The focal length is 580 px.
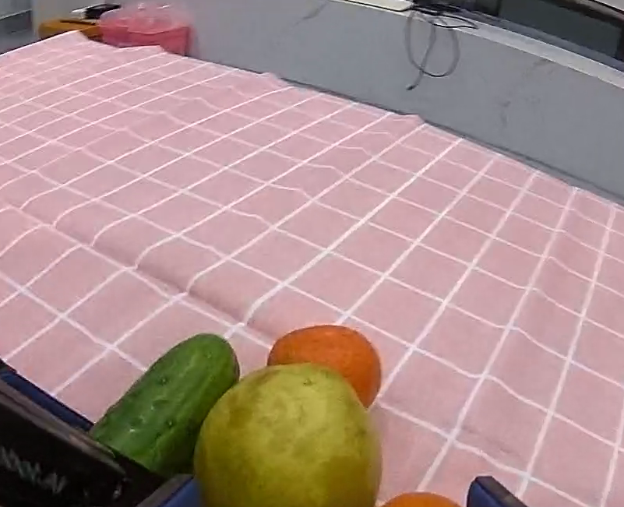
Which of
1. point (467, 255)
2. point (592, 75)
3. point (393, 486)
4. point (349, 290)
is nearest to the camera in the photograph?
point (393, 486)

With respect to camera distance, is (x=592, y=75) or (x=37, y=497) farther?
(x=592, y=75)

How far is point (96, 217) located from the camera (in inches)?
13.81

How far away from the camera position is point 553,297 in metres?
0.331

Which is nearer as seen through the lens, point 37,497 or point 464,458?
point 37,497

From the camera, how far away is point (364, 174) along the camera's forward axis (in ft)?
1.425

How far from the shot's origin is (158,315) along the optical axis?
282 mm

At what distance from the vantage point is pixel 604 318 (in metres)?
0.322

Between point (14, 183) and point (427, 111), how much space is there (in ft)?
4.670

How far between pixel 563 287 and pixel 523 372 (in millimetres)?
94

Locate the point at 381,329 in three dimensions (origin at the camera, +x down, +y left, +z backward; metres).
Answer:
(0.038, -0.035, -0.289)

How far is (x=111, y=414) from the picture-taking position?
18.3 cm

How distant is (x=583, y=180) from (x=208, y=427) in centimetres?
157.3

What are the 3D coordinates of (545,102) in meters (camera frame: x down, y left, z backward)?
(-0.428, -0.621, -1.460)

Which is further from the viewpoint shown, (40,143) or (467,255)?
(40,143)

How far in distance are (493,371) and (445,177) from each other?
0.694 feet

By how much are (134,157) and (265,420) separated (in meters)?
0.335

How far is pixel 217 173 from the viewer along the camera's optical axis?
0.411 meters

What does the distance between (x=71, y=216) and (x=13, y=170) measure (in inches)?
3.87

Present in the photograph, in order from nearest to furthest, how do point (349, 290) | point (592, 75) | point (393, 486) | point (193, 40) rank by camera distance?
point (393, 486), point (349, 290), point (592, 75), point (193, 40)

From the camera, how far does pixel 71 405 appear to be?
230 mm

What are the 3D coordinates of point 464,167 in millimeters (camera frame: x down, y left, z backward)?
(-74, -125, -470)

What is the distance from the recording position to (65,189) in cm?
38.0
